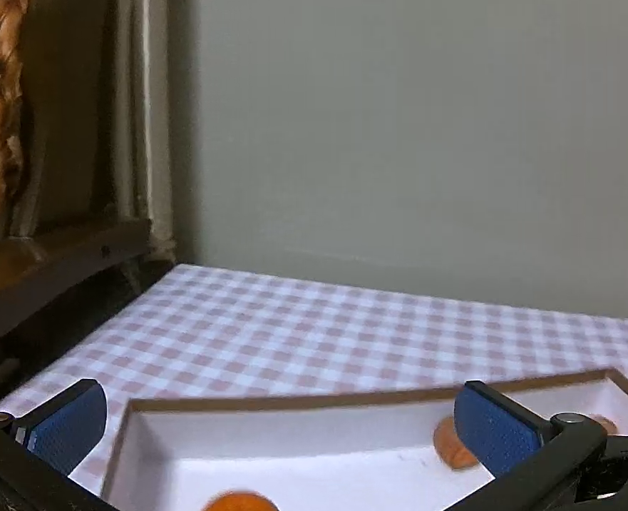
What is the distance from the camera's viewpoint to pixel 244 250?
0.679m

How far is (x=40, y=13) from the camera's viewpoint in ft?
1.542

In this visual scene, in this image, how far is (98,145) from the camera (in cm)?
58.9

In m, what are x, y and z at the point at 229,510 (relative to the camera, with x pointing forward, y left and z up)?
(0.227, 0.038, -0.119)

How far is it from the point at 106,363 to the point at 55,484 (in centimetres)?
37.2

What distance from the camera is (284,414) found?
0.305 meters

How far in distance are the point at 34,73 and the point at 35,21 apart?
59 mm

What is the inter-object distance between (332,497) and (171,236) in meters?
0.453

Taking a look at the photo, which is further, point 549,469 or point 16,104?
point 16,104

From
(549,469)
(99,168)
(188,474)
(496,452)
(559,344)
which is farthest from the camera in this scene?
(99,168)

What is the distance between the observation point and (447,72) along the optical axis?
54.5 centimetres

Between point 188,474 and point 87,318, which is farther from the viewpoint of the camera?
point 87,318

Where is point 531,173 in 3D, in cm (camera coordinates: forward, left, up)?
(54.9, -24.0, 8.9)

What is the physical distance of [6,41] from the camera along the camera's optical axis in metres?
0.481

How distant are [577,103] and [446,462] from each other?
408 mm

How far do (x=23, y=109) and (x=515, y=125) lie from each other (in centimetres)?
52.9

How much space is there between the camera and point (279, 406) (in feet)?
1.000

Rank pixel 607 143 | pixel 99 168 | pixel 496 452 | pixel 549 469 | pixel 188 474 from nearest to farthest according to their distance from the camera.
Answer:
pixel 549 469 < pixel 496 452 < pixel 188 474 < pixel 607 143 < pixel 99 168

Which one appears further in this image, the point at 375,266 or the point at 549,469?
the point at 375,266

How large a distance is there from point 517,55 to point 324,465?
453mm

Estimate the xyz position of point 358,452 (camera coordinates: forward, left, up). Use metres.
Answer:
(0.320, -0.029, -0.123)

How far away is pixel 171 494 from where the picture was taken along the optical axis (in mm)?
278

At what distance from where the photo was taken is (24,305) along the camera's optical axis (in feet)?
1.366
